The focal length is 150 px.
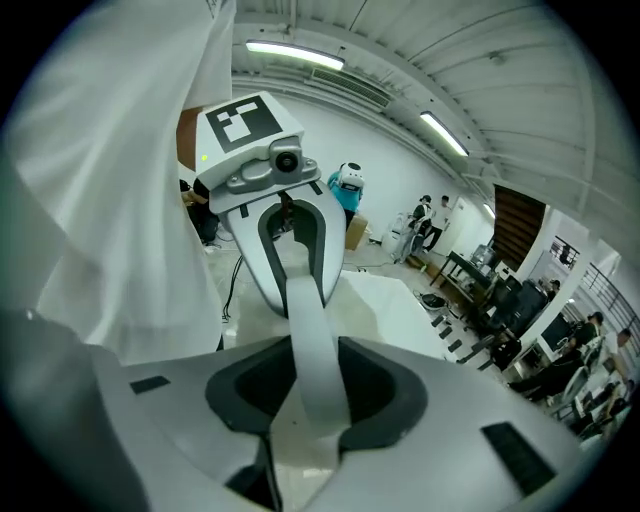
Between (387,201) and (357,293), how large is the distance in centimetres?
288.9

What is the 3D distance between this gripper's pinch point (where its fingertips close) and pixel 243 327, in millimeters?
1166

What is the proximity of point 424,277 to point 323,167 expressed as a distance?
10.206 ft

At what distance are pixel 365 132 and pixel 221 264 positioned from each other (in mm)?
3263

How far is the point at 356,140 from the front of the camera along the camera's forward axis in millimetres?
2348

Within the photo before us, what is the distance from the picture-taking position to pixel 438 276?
8.443 feet

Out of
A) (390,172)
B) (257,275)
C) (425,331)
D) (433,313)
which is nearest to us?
(257,275)

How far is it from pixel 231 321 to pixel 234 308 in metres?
0.129

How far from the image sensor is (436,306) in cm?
196.8

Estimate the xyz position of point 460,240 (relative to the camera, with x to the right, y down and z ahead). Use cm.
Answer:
(449.4, -75.2, 379.1)

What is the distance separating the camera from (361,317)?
3.707 feet

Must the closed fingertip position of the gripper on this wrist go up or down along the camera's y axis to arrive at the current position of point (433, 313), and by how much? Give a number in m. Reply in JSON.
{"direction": "down", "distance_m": 0.697}

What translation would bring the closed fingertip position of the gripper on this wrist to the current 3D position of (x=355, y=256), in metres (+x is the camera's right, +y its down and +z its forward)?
(0.666, -0.190, 2.692)

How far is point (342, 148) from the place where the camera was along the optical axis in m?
2.411

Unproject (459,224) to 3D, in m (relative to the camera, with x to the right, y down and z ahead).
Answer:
(4.345, -1.233, 3.652)

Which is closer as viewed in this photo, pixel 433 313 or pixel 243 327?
pixel 243 327

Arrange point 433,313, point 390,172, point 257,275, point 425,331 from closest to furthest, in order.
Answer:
point 257,275, point 425,331, point 433,313, point 390,172

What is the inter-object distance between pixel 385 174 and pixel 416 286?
2.355 m

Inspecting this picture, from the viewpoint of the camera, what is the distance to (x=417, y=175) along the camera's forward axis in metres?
2.802

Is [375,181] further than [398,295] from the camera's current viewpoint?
Yes

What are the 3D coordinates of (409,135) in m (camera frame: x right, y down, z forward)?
(1.668, -2.411, 2.076)

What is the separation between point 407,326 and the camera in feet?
3.098

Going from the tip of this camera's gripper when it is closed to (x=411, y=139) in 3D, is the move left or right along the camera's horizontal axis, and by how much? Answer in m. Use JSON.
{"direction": "right", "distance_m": 1.728}

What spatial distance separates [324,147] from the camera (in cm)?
236.7

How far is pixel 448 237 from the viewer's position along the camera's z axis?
12.738ft

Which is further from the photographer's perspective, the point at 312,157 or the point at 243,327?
the point at 312,157

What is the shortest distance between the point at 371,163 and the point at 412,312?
2.905 meters
